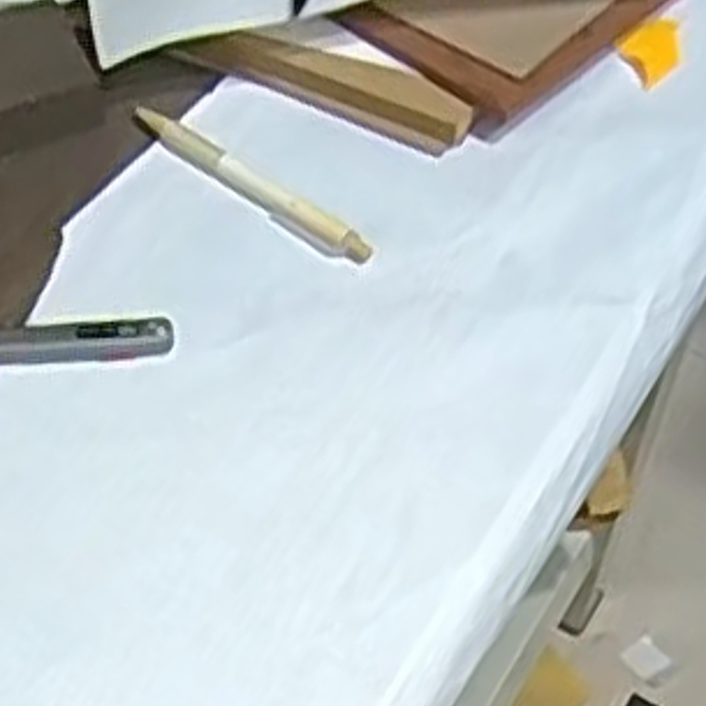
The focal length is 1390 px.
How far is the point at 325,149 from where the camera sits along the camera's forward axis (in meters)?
0.642

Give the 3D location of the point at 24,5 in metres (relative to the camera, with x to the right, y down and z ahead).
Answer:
(-0.157, -0.164, 0.680)

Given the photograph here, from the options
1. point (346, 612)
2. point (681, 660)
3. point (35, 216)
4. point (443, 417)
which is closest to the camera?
point (346, 612)

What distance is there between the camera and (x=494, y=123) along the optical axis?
0.653 metres

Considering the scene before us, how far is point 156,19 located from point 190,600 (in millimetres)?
295

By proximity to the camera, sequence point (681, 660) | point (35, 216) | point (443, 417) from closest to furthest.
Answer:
point (443, 417)
point (35, 216)
point (681, 660)

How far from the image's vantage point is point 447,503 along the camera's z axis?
527mm

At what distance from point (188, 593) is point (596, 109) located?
30.9 centimetres

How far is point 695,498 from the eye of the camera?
1.390 meters

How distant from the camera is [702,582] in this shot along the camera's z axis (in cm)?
132.6

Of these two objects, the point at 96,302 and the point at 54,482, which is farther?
the point at 96,302

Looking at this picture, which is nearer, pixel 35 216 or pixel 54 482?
pixel 54 482

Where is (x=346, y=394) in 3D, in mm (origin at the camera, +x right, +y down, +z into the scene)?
(-3, 17, 559)

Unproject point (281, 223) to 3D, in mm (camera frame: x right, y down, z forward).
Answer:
(-32, -56, 617)

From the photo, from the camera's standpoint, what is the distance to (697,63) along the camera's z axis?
0.687 m

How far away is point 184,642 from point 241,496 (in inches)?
2.59

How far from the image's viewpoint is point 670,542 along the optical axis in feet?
4.436

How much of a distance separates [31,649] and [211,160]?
0.832ft

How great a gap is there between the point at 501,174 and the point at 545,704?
729 millimetres

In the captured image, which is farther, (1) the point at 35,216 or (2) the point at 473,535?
(1) the point at 35,216

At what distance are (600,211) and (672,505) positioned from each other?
2.664ft

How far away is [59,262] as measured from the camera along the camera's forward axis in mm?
600

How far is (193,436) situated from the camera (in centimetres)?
53.9
